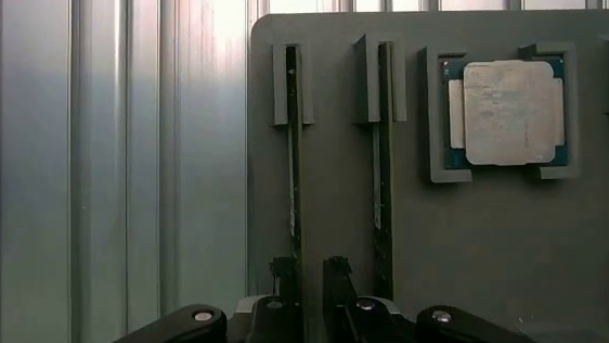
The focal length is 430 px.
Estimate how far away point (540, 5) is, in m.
0.199
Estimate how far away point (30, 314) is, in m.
0.190
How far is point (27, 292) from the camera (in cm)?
19.1
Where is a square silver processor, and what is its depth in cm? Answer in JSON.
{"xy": [514, 112], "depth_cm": 17.6}
